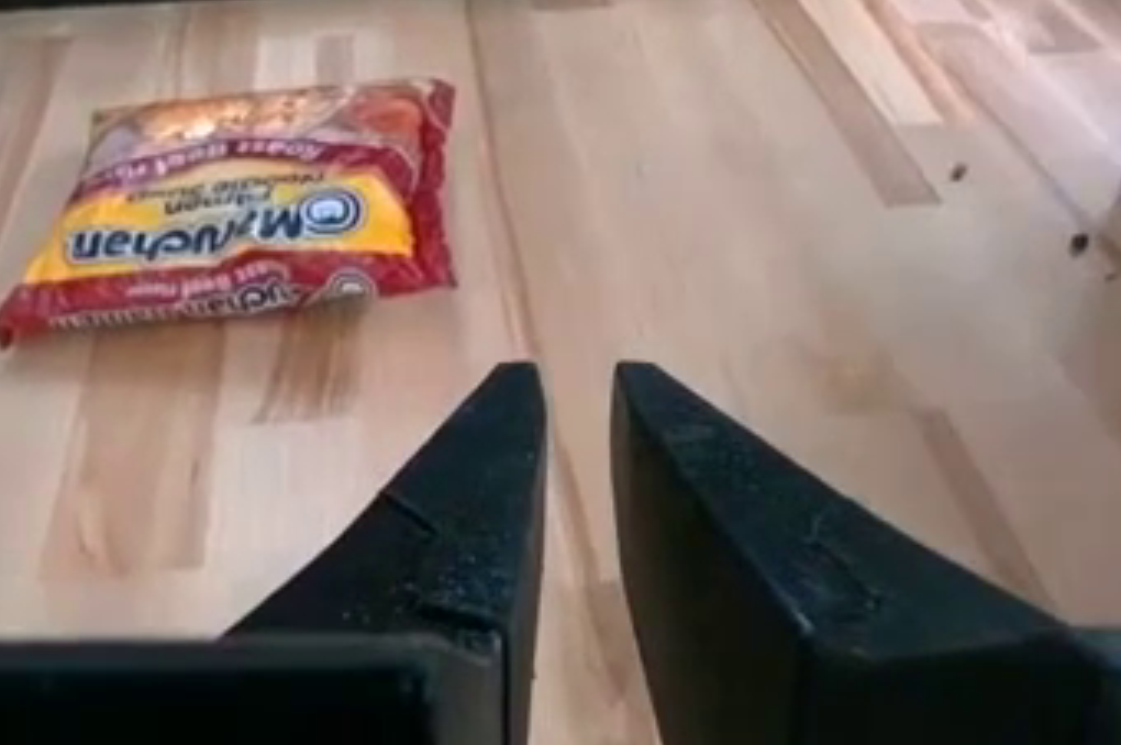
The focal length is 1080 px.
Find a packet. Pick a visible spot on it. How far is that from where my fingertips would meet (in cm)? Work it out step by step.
Where the fingertips would meet: at (603, 429), depth ≈ 10.9 cm
Packet: at (255, 206), depth ≈ 35.1 cm
Forward = object depth − fingertip depth = 35.1 − 10.9 = 24.2 cm
Right of the fingertips ≈ -9.0 cm
Down from the fingertips ≈ -3.1 cm
Distance = √(forward² + right² + down²) = √(24.2² + (-9.0)² + (-3.1)²) = 26.0 cm
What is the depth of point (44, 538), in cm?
28.9
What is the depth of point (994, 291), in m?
0.364
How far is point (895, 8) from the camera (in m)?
0.525
